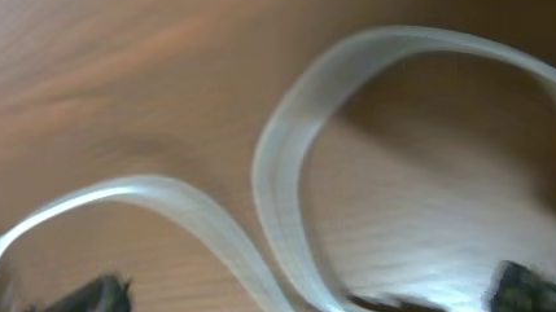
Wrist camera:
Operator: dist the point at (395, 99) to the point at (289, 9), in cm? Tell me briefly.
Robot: About 5.5 centimeters apart.
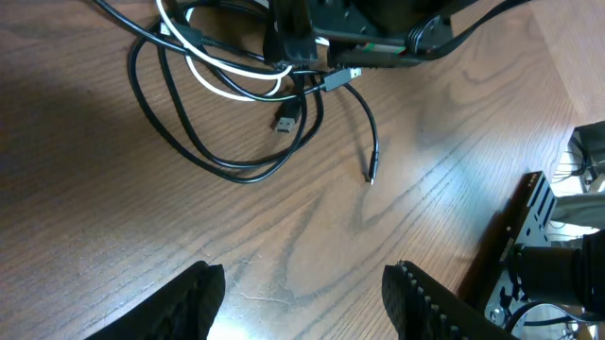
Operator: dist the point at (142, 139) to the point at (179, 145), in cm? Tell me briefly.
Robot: About 2.3 centimeters apart.
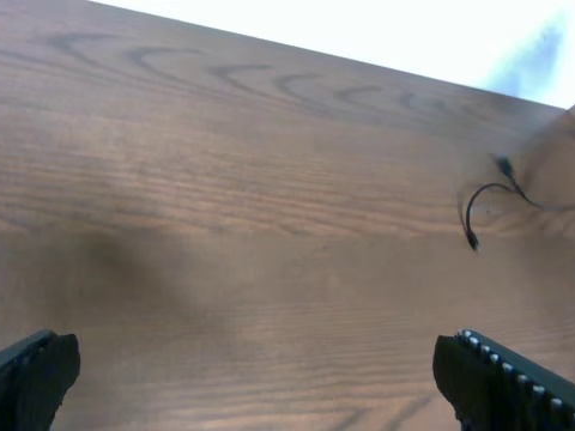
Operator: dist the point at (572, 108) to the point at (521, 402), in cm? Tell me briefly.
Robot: About 114.9 centimeters apart.
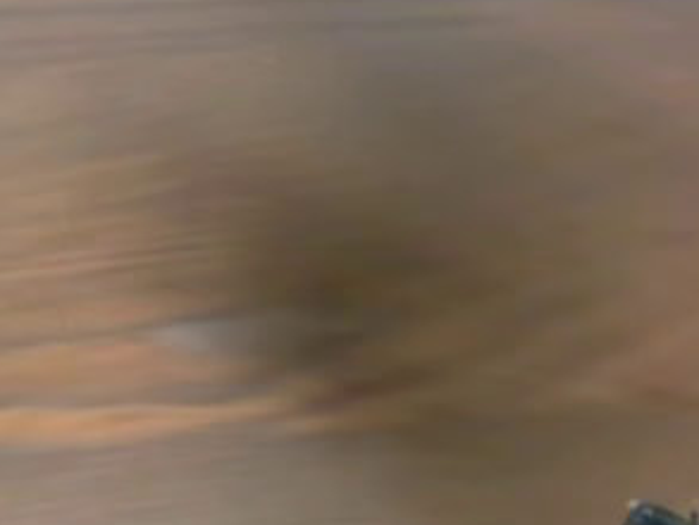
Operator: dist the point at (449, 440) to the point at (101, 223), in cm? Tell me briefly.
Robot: About 17.4 centimeters apart.
